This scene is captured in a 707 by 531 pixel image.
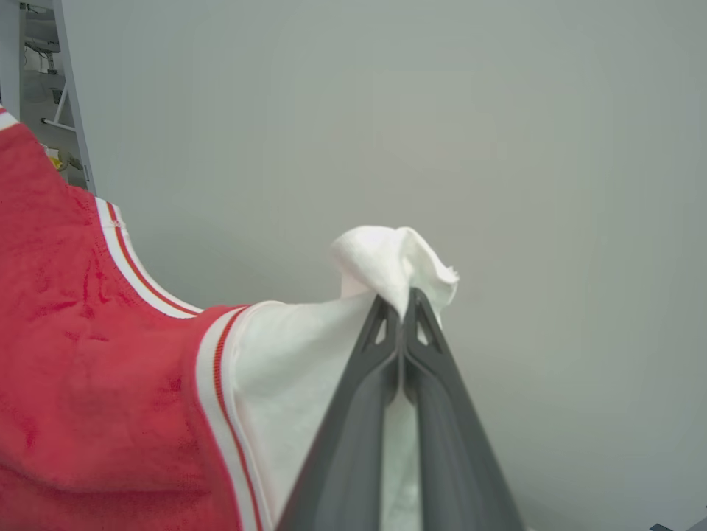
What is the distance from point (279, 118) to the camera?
0.47m

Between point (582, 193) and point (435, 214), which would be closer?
point (582, 193)

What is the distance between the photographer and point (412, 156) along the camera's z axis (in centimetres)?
41.2

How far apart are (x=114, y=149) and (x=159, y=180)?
0.11m

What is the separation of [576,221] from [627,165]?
0.226 ft

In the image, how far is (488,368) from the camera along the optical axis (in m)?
0.48

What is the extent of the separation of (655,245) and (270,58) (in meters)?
0.48

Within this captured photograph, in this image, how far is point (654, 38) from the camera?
0.27 metres

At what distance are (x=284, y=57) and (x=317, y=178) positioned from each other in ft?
0.48

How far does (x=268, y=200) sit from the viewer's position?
1.768ft

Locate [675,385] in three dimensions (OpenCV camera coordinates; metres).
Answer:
(0.369, 0.138, 0.374)

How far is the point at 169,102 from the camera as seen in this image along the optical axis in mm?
552

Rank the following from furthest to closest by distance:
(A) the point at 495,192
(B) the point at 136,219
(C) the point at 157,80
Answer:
(B) the point at 136,219 → (C) the point at 157,80 → (A) the point at 495,192

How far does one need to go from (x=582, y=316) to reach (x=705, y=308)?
0.12 metres

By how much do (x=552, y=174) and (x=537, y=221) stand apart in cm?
5.2

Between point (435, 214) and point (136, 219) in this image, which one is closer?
point (435, 214)

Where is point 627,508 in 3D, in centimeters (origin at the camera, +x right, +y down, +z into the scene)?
(39.5, 35.3, 47.6)

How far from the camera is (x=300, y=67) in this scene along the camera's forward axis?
0.43 meters

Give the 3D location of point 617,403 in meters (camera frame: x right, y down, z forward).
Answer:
(0.327, 0.171, 0.415)

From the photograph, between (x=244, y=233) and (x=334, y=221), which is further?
(x=244, y=233)

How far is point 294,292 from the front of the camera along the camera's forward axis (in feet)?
1.94

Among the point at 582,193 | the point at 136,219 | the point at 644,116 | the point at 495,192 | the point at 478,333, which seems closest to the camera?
the point at 644,116

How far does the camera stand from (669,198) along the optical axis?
1.014 feet
